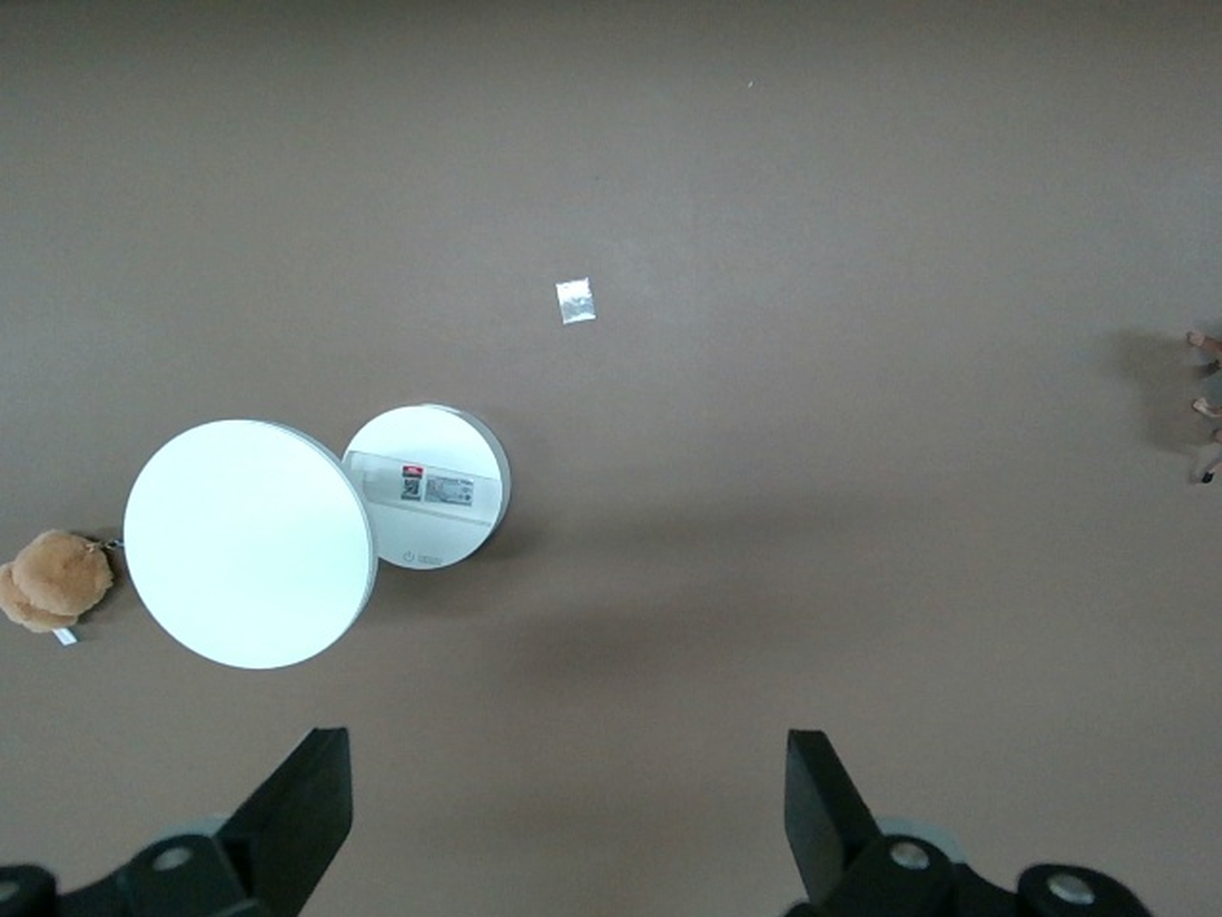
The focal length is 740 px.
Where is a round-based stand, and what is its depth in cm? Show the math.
Position in the image: (426, 467)
Edge pixels: (404, 407), (463, 559)
Span in pixels = √((463 - 404)² + (559 - 407)²) = 163 px
Actual span ≈ 11.4 cm
Depth = focal length · actual span / span in pixels = 740 · 11.4 / 163 = 51.8 cm
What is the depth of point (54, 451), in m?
0.557
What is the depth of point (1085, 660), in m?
0.565
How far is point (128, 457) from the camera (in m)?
0.556
